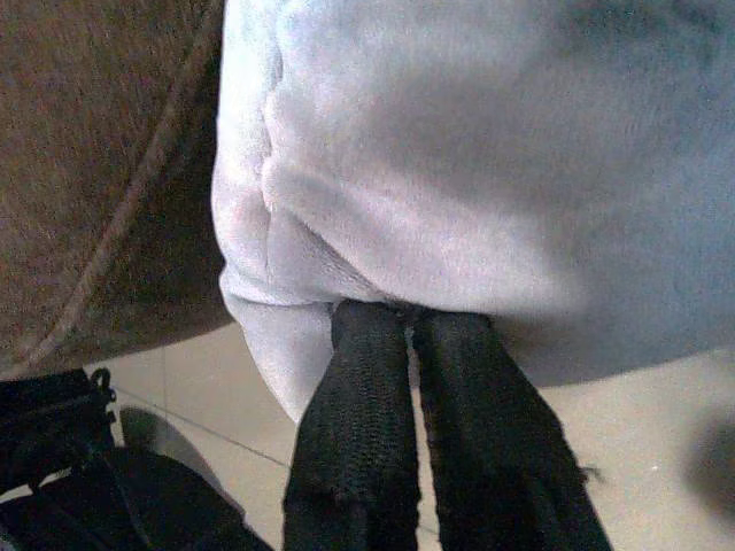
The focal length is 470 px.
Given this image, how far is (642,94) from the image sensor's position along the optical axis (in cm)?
5.9

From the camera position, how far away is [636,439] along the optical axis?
1.218 ft

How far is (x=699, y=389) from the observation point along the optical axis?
1.124 feet

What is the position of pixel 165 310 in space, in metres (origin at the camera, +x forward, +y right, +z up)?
(0.156, -0.069, -0.010)

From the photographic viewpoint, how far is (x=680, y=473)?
0.357 m

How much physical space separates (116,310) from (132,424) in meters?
0.823

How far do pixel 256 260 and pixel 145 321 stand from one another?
7.7 cm

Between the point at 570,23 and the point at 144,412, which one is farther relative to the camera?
the point at 144,412

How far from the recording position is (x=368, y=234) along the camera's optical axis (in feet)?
0.264

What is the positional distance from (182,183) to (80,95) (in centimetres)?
2.7

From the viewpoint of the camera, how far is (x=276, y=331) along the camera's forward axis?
119 mm

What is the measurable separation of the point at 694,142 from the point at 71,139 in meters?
0.118

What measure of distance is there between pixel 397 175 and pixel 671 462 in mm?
401

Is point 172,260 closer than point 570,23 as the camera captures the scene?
No

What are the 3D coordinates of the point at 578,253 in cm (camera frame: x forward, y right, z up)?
(7.3, 3.3, 0.4)

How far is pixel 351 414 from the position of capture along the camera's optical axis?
6.2 cm

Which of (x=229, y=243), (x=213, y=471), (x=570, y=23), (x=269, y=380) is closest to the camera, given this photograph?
(x=570, y=23)

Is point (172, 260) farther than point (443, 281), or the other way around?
point (172, 260)

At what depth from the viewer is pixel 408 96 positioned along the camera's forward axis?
2.52 inches

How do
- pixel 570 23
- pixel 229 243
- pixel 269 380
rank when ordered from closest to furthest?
pixel 570 23, pixel 229 243, pixel 269 380

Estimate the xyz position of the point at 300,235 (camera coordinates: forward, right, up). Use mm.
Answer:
(88, -13, 8)

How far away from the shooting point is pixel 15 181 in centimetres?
10.4

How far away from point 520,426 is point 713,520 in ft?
1.331
